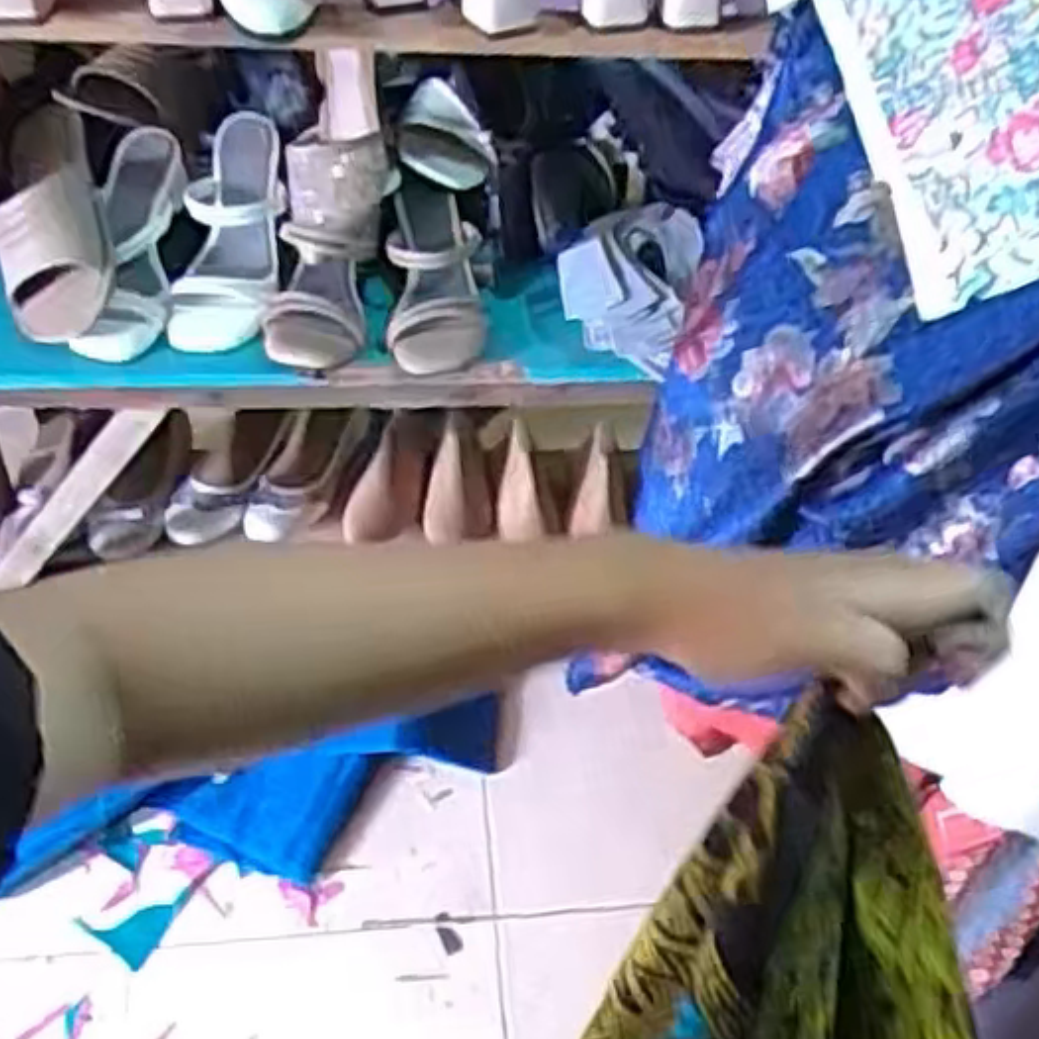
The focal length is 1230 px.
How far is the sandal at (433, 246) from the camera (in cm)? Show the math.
Opposite edges: (442, 78), (429, 378)
Physical size ≈ 27.4 cm
Apparent size = √((442 - 429)² + (378 - 78)²) = 300 px
Distance from the camera = focal length × physical size / apparent size = 1230 × 27.4 / 300 = 112.3 cm
